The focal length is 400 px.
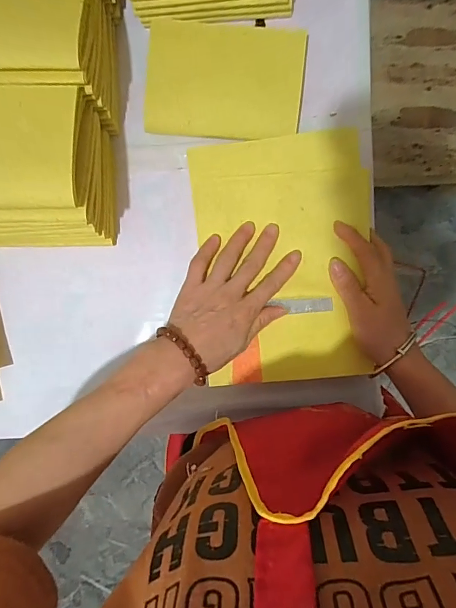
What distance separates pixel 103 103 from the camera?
40.1 centimetres

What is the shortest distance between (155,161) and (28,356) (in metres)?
0.273

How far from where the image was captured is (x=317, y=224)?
1.232 ft

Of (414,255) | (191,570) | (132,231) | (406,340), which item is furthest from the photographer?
(414,255)

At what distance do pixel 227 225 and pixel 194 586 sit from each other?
29.0 cm

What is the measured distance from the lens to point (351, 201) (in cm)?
36.6

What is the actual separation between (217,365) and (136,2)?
0.375m

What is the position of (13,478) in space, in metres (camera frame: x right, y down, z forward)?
(-0.155, 0.126, 0.288)

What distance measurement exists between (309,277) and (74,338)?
0.281m

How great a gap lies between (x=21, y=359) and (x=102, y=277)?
140 mm

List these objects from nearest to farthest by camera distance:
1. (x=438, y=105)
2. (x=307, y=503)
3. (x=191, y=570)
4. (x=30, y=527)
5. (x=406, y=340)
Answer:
(x=191, y=570), (x=307, y=503), (x=30, y=527), (x=406, y=340), (x=438, y=105)

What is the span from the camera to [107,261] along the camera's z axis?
1.507 feet

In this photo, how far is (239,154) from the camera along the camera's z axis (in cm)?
37.8

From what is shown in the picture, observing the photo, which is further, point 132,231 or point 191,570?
point 132,231

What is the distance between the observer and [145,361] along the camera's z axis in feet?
1.094

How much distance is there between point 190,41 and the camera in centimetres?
41.5

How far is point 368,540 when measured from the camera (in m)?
0.187

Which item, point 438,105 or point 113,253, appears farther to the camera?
point 438,105

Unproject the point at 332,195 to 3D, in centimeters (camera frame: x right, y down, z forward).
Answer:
(9.6, -10.0, 36.8)

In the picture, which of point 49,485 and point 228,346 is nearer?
point 49,485

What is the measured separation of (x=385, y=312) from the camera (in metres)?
0.357

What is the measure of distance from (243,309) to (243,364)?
0.063 metres

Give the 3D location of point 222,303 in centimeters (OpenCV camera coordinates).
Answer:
(-0.5, -0.1, 35.8)
